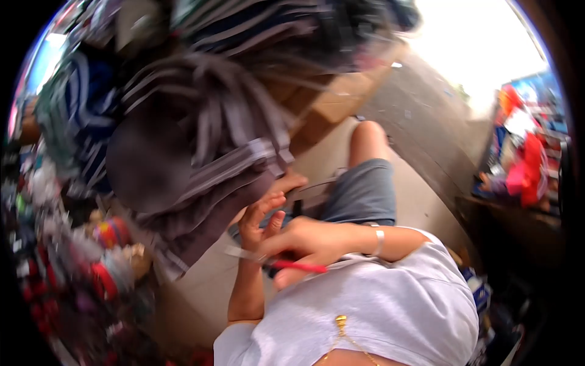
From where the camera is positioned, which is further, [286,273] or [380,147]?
[380,147]

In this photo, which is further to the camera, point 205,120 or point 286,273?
point 205,120

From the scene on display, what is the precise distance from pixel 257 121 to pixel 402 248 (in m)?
0.302

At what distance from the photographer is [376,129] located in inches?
20.58

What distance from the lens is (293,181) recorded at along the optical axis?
2.864ft

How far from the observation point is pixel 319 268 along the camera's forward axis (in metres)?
0.216

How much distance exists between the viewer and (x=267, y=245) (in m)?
0.218

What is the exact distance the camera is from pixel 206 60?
19.4 centimetres

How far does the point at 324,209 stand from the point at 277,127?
1.102ft

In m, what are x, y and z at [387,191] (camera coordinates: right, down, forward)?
(0.277, 0.019, 0.466)

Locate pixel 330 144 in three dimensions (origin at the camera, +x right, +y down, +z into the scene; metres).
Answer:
(0.235, -0.220, 0.991)

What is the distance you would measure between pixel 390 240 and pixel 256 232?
0.214 m

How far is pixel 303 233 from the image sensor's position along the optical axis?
221mm

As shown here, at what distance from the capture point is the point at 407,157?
36.69 inches

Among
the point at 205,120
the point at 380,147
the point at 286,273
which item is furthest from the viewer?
the point at 380,147

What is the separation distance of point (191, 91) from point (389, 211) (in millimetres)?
533

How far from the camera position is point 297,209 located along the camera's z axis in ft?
1.944

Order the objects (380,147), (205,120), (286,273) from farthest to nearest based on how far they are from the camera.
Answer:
(380,147)
(205,120)
(286,273)

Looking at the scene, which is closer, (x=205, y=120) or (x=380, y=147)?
(x=205, y=120)

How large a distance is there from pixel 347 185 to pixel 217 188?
354mm

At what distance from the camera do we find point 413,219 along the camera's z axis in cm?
97.0

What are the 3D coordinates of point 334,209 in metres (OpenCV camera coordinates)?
(0.129, 0.067, 0.492)

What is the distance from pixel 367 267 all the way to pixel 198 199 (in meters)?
0.263
